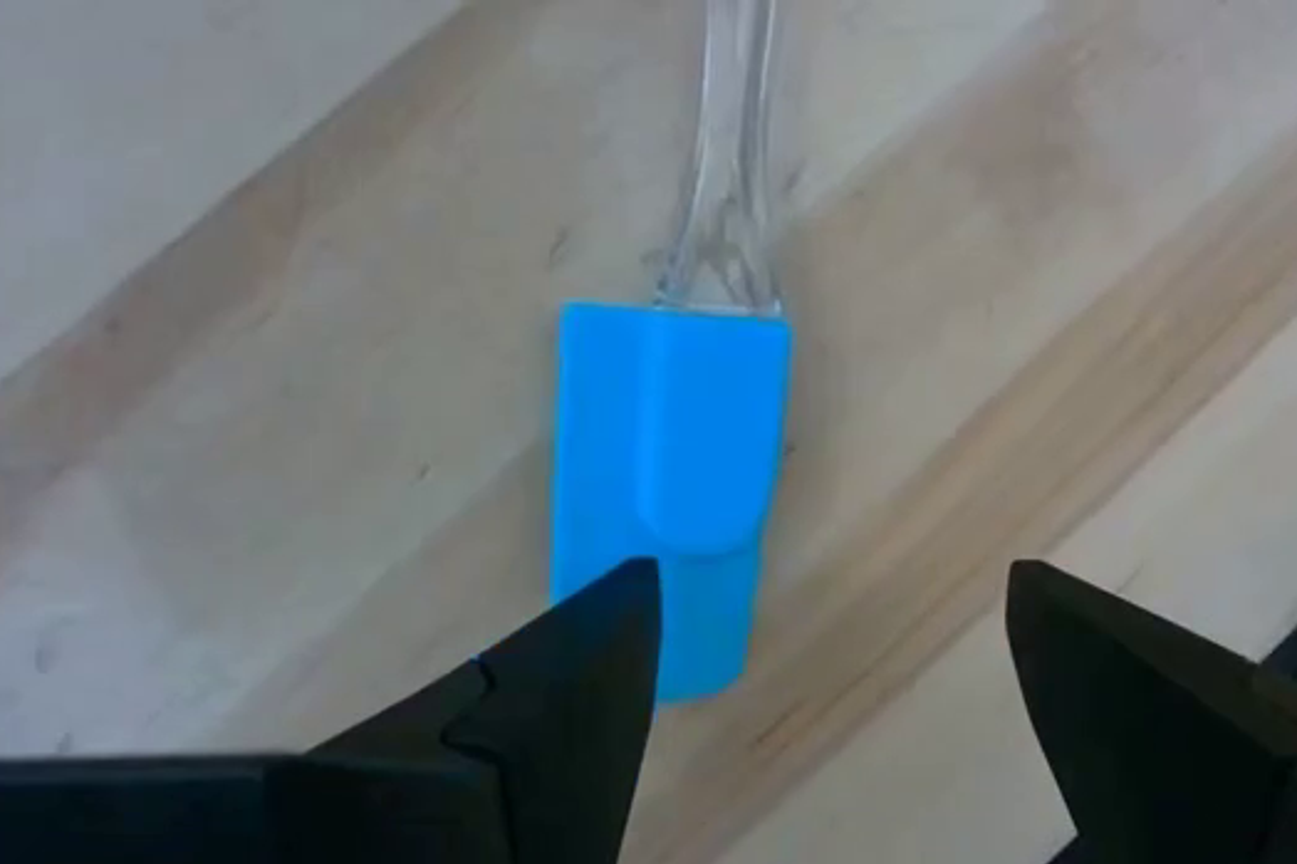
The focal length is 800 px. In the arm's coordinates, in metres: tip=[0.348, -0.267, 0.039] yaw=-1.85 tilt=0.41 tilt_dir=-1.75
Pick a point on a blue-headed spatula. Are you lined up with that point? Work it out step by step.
Blue-headed spatula: at (669, 483)
Going straight down, the gripper lands at: (779, 539)
Offset right in the picture ≈ -0.020 m
Offset up in the picture ≈ 0.015 m
Picture right, in the arm's axes = (cos(yaw), sin(yaw)) = (cos(-1.85), sin(-1.85)) = (-0.276, -0.961)
Picture up, in the arm's axes = (-sin(yaw), cos(yaw)) = (0.961, -0.276)
Move = offset right × picture right + offset up × picture up = -0.020 × (-0.276, -0.961) + 0.015 × (0.961, -0.276) = (0.020, 0.015) m
Target = tip + move = (0.348, -0.267) + (0.020, 0.015) = (0.368, -0.252) m
Distance to move = √(0.020² + 0.015²) = 0.025 m
Lined up (within 0.02 m)? 0.025 ≥ 0.02, so no
